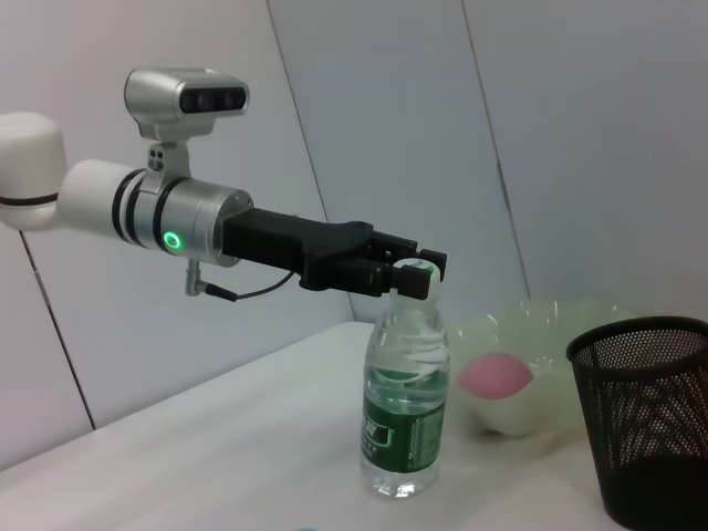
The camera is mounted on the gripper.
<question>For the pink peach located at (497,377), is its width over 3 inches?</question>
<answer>no</answer>
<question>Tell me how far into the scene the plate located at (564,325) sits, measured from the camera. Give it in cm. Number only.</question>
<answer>65.0</answer>
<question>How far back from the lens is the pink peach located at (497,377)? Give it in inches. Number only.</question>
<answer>20.9</answer>
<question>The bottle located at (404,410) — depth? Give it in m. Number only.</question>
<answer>0.459</answer>
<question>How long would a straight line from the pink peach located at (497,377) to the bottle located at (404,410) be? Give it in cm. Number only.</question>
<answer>10.8</answer>
